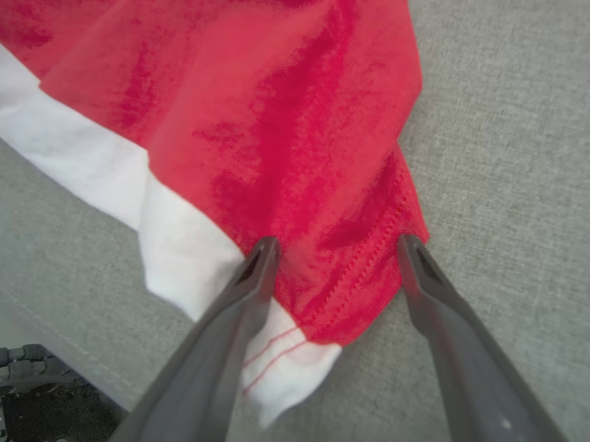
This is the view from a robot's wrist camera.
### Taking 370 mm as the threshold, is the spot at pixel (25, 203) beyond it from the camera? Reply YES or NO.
NO

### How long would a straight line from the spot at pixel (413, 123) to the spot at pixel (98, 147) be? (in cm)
About 12.6 cm.

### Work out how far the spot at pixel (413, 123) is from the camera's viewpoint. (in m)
About 0.105 m.

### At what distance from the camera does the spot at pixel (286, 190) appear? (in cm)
10.6 cm or so.

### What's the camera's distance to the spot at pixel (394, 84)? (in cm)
The camera is 10.1 cm from the spot at pixel (394, 84).

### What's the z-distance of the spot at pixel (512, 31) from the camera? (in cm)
Estimated at 10.9 cm.

